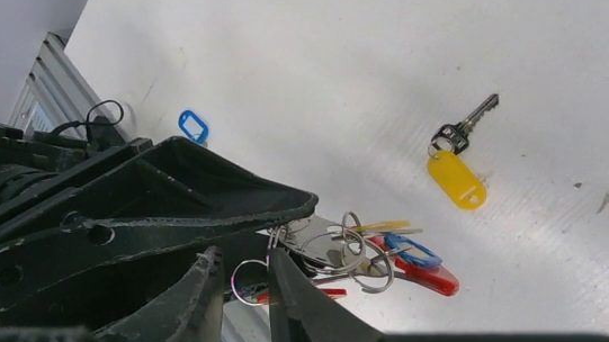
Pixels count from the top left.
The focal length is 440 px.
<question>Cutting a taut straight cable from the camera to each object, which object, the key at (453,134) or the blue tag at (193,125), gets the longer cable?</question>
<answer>the blue tag</answer>
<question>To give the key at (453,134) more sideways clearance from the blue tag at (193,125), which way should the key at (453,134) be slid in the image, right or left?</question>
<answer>right</answer>
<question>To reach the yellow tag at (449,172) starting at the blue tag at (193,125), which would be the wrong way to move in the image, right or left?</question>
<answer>left</answer>
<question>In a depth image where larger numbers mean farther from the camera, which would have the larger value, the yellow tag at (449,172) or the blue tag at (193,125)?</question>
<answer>the blue tag</answer>
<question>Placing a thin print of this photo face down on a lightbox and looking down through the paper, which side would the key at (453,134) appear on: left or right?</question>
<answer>left</answer>
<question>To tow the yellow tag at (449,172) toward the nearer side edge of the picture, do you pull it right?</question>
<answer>yes</answer>
